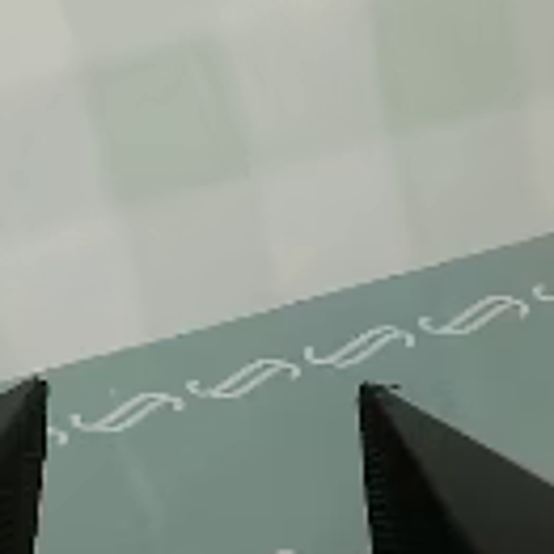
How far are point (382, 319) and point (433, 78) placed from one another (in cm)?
7.0

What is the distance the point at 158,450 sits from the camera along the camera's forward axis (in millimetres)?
295

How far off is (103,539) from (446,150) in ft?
0.493

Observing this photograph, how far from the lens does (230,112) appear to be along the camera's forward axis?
0.271 metres

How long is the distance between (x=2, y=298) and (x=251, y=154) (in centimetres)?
7.9

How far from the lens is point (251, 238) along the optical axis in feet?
0.925

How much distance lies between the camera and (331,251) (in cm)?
28.7

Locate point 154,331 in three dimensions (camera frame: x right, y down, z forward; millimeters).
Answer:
(-34, 15, 285)

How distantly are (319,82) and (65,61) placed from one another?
67 mm

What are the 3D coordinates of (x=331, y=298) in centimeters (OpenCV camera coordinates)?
(1.6, 0.6, 29.1)

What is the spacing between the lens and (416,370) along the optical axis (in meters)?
0.302

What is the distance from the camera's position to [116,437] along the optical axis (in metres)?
0.291

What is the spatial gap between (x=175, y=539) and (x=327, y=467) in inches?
1.98

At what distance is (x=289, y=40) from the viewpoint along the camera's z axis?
26.8 centimetres

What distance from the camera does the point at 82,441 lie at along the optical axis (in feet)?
0.951

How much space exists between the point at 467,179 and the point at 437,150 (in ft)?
0.041

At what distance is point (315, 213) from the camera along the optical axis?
0.283 meters

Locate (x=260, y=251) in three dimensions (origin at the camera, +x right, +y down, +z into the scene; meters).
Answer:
(-0.005, -0.007, 0.283)
